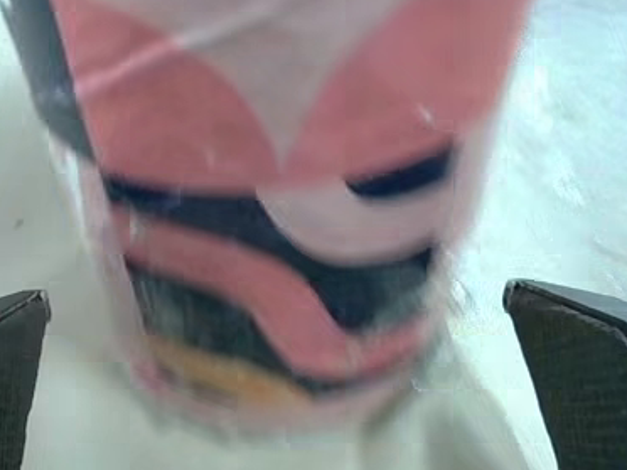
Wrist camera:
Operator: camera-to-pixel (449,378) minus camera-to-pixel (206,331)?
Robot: 2 cm farther.
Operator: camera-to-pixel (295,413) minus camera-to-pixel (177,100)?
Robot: 4 cm farther.
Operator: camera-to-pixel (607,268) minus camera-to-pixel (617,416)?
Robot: 5 cm farther.
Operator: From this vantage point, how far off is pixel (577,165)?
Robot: Roughly 15 cm from the viewpoint.
